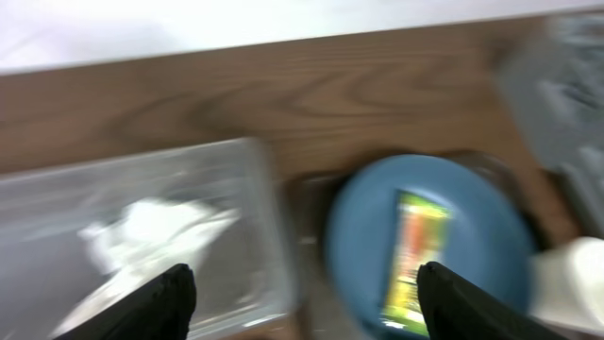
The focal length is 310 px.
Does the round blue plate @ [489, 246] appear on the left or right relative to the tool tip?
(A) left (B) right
B

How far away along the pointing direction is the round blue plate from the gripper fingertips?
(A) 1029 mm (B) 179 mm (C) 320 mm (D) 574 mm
B

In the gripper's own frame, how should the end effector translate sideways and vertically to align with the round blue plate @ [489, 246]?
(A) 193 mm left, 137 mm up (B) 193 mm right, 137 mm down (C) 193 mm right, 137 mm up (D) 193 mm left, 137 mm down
B

